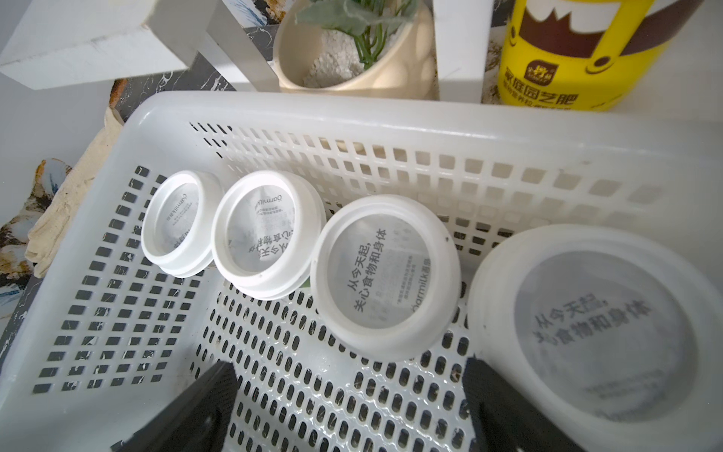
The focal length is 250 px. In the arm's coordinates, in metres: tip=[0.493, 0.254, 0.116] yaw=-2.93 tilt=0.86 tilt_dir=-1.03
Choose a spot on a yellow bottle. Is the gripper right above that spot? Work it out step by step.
Yellow bottle: pixel (578, 51)
Going straight down, the gripper lands at: (363, 367)
Offset right in the picture ≈ 0.102 m
Offset up in the picture ≈ 0.124 m
Picture right, in the arm's axes = (cos(yaw), sin(yaw)) = (cos(-2.93), sin(-2.93)) = (-0.978, -0.210)
Picture up, in the arm's axes = (-sin(yaw), cos(yaw)) = (0.210, -0.978)
Move = offset right * picture right + offset up * picture up = 0.102 * (-0.978, -0.210) + 0.124 * (0.210, -0.978) = (-0.074, -0.143) m
Target = tip + move = (0.493, 0.254) + (-0.074, -0.143) = (0.419, 0.111) m
Distance to move = sqrt((-0.074)^2 + (-0.143)^2) = 0.161 m
Lined up (within 0.02 m)? 0.161 >= 0.02, so no
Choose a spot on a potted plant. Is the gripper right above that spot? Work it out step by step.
Potted plant: pixel (352, 58)
Going straight down, the gripper lands at: (363, 367)
Offset right in the picture ≈ -0.010 m
Offset up in the picture ≈ 0.180 m
Picture right, in the arm's axes = (cos(yaw), sin(yaw)) = (cos(-2.93), sin(-2.93)) = (-0.978, -0.210)
Picture up, in the arm's axes = (-sin(yaw), cos(yaw)) = (0.210, -0.978)
Move = offset right * picture right + offset up * picture up = -0.010 * (-0.978, -0.210) + 0.180 * (0.210, -0.978) = (0.048, -0.174) m
Target = tip + move = (0.493, 0.254) + (0.048, -0.174) = (0.541, 0.080) m
Distance to move = sqrt(0.048^2 + (-0.174)^2) = 0.180 m
Lined up (within 0.02 m)? 0.180 >= 0.02, so no
